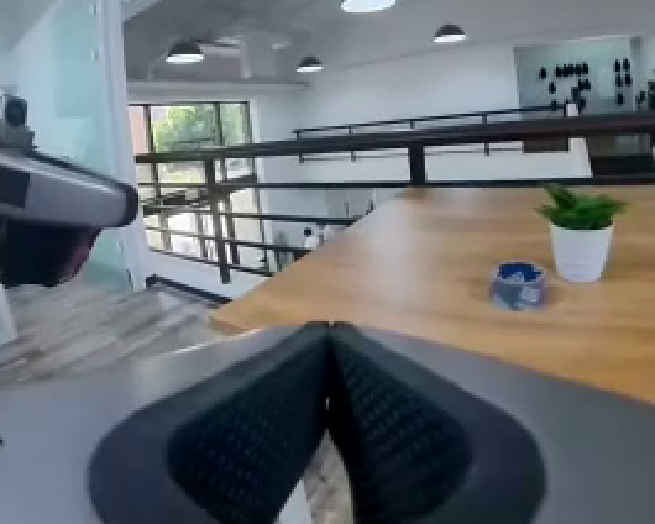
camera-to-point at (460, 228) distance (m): 0.92
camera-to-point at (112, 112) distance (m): 2.27
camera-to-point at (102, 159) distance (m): 2.46
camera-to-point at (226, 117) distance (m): 6.36
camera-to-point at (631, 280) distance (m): 0.55
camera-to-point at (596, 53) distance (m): 4.74
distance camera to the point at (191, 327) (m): 2.22
